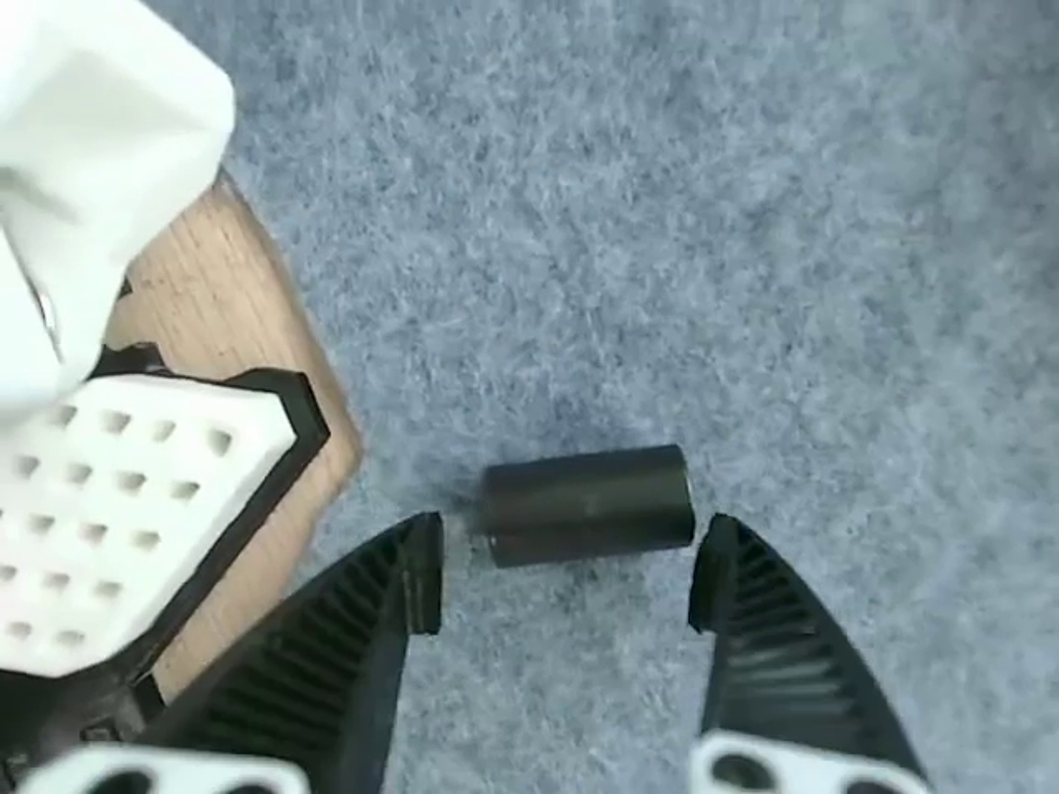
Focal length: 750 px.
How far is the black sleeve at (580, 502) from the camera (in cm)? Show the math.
Actual size ≈ 1.7 cm
Opposite edges: (575, 456), (587, 558)
Size in the image = √((587 - 575)² + (558 - 456)²) = 103 px
Distance from the camera = focal length × actual size / size in the image = 750 × 1.7 / 103 = 12.4 cm
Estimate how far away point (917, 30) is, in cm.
12.8
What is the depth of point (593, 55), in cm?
13.0
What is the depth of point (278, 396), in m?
0.134
